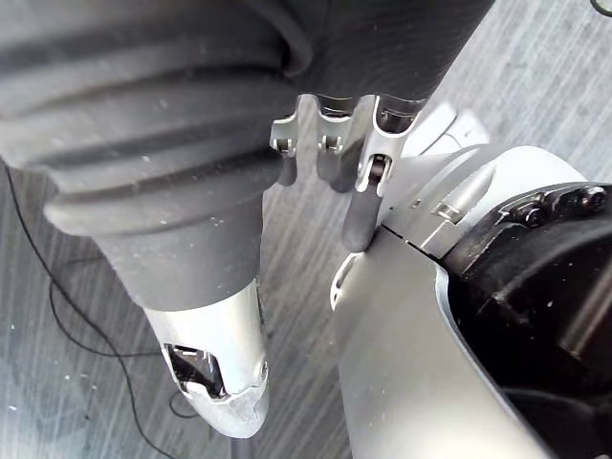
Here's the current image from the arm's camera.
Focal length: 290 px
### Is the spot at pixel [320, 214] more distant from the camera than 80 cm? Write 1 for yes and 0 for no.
0

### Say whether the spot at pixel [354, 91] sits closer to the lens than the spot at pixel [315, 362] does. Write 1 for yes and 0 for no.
1

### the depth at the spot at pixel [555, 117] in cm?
50.3 cm

